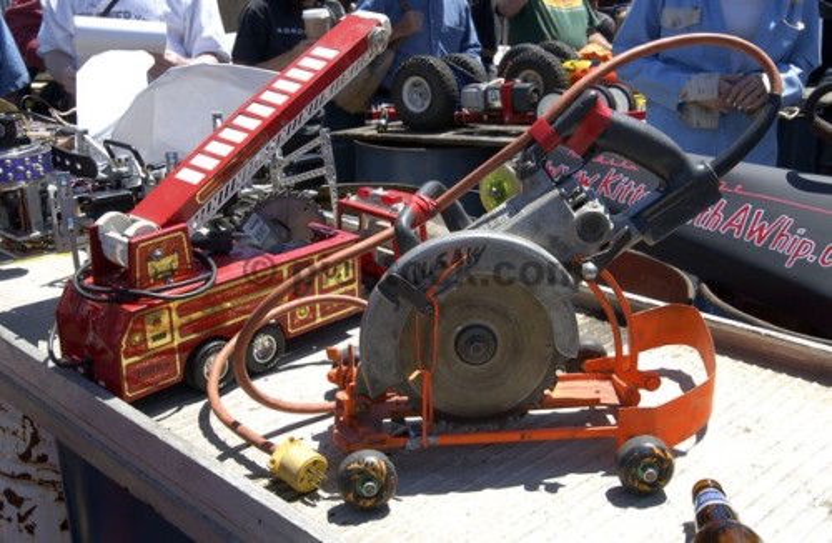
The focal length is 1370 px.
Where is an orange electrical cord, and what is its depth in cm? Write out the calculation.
Location: (443, 204)
Edges: (208, 393), (718, 34)
Size in the image = √((718 − 208)² + (393 − 34)²) = 624 px
True size ≈ 57.4 cm
Depth = focal length × true size / size in the image = 1370 × 57.4 / 624 = 126.0 cm
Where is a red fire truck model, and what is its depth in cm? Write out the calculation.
Location: (212, 290)
Edges: (105, 387), (385, 17)
Size in the image = √((385 − 105)² + (387 − 17)²) = 464 px
True size ≈ 46.5 cm
Depth = focal length × true size / size in the image = 1370 × 46.5 / 464 = 137.3 cm
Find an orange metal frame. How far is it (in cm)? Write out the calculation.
Location: (564, 395)
Edges: (335, 425), (714, 365)
Size in the image = √((714 − 335)² + (425 − 365)²) = 384 px
True size ≈ 35.7 cm
Depth = focal length × true size / size in the image = 1370 × 35.7 / 384 = 127.4 cm
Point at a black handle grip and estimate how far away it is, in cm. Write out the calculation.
Location: (651, 157)
Edges: (576, 100), (693, 217)
Size in the image = √((693 − 576)² + (217 − 100)²) = 165 px
True size ≈ 14.6 cm
Depth = focal length × true size / size in the image = 1370 × 14.6 / 165 = 121.2 cm
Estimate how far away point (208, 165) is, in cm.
143.2
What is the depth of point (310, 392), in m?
1.387
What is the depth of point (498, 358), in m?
1.218
